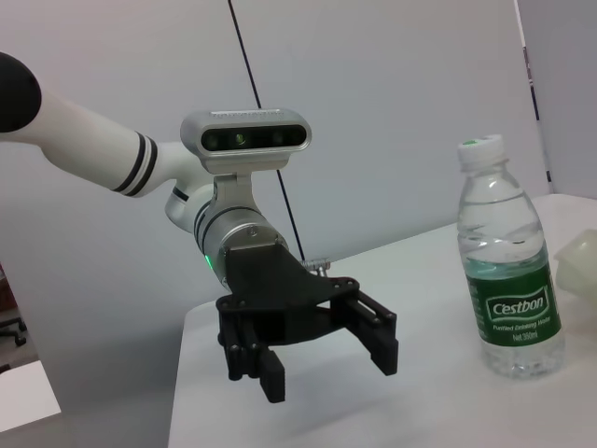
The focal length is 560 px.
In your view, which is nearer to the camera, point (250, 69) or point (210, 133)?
point (210, 133)

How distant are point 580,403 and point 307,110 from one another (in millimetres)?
579

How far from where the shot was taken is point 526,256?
394 millimetres

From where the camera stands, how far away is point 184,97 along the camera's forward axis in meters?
0.829

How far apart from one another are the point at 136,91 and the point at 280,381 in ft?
2.062

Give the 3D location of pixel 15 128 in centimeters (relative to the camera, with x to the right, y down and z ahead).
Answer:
(-20.9, -7.0, 41.2)

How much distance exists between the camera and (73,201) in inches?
32.17

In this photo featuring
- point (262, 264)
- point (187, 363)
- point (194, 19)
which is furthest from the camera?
point (194, 19)

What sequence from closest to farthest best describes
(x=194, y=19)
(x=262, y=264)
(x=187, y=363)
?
(x=262, y=264), (x=187, y=363), (x=194, y=19)

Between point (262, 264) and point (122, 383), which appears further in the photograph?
point (122, 383)

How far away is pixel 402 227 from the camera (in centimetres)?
90.1

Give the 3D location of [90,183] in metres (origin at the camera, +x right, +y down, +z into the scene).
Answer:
(-0.307, -0.060, 0.813)

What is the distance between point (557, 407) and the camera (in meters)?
0.389

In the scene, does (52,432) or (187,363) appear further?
(52,432)

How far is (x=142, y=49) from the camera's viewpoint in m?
0.811

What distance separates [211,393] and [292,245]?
0.365 metres

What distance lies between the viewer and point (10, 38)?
0.791m

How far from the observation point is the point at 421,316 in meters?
0.599

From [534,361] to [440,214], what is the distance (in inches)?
20.06

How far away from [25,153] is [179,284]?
28.6 cm

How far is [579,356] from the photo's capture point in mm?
443

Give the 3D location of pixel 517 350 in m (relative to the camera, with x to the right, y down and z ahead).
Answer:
(0.153, 0.090, 0.410)

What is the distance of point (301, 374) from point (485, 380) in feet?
0.578
